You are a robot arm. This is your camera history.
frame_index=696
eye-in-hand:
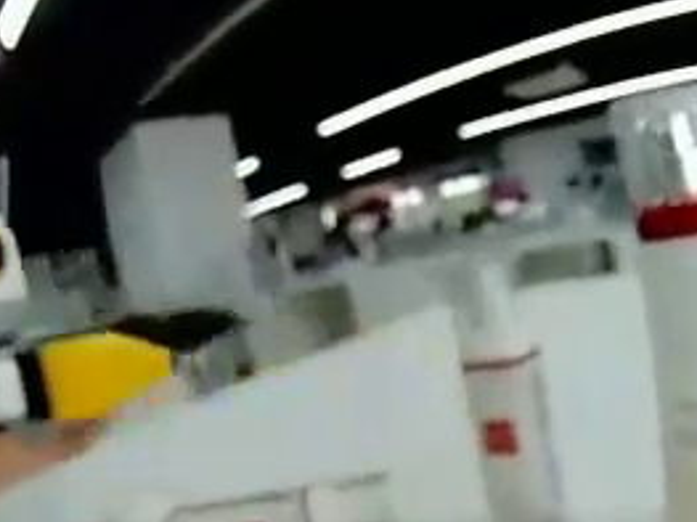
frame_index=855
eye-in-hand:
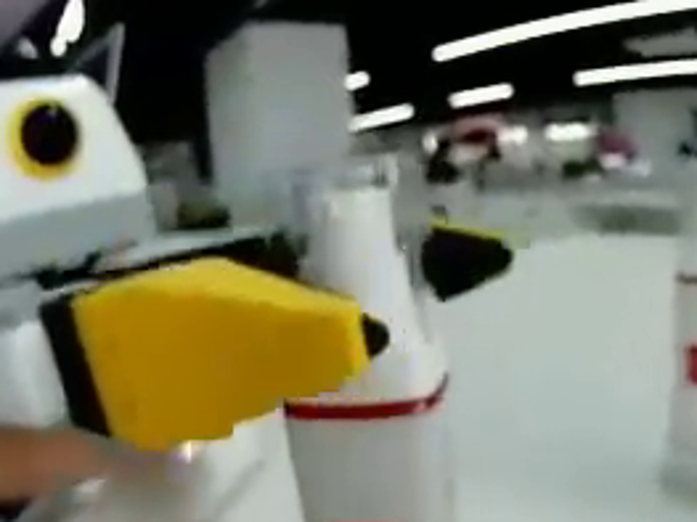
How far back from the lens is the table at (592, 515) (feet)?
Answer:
Around 0.6 ft.
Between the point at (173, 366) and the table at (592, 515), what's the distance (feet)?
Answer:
0.5 ft
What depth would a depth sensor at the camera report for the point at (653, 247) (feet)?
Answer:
It's 2.7 ft away.
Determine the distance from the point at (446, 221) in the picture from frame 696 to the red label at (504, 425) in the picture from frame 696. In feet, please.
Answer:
I'd say 16.0 ft.
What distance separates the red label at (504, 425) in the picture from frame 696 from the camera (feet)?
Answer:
Approximately 0.7 ft.
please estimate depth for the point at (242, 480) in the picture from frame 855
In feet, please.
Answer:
Maybe 0.8 ft.
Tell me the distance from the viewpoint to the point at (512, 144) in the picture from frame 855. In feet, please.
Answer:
Estimated at 15.7 ft.
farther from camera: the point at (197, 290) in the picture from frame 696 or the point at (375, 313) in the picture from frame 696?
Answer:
The farther one is the point at (197, 290) in the picture from frame 696.
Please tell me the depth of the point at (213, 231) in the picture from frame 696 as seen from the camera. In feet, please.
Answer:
Approximately 13.7 ft.
